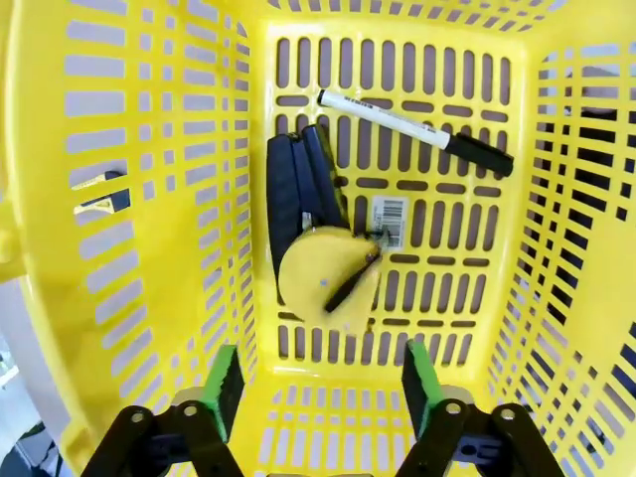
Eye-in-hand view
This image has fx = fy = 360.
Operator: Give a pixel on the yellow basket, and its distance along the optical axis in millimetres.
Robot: (150, 199), 134mm
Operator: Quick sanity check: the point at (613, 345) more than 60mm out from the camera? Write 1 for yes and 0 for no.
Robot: 1
